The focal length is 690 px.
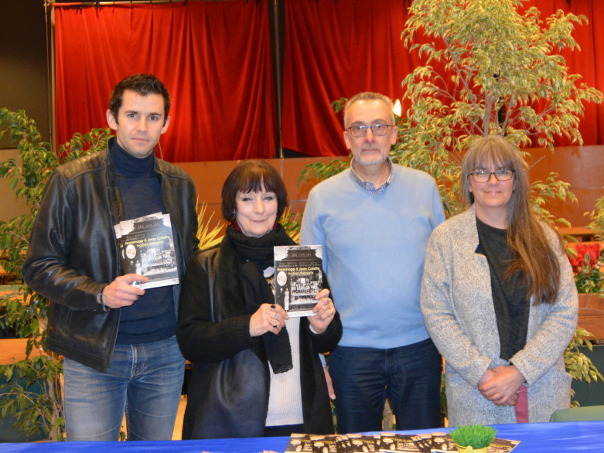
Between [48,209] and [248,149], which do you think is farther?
[248,149]

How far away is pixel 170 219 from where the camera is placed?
7.84ft

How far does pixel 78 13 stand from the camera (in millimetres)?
9399

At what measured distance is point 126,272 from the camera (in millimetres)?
2261

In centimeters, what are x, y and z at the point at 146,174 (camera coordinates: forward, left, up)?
(252, 57, 19)

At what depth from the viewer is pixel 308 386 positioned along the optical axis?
7.21 feet

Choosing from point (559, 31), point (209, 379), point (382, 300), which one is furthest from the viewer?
point (559, 31)

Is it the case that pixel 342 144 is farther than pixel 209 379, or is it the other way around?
pixel 342 144

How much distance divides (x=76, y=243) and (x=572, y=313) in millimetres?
1768

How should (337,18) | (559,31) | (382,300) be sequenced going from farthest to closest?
1. (337,18)
2. (559,31)
3. (382,300)

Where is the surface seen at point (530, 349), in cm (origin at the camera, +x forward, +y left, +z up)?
(237, -79, -42)

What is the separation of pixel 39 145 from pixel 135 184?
162 centimetres

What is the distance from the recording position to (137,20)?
9.43 meters

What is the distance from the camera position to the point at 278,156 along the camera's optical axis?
964 cm

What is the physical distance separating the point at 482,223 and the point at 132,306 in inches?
51.1

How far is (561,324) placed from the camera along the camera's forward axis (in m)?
2.42

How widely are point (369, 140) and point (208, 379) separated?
3.63ft

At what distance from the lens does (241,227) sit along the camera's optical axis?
2.30 metres

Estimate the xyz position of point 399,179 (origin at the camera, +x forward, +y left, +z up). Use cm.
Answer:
(277, -39, 19)

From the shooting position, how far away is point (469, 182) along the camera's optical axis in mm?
2540

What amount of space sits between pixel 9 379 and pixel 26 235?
0.78 metres

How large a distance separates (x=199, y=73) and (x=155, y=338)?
747 centimetres

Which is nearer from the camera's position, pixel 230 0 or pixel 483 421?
pixel 483 421
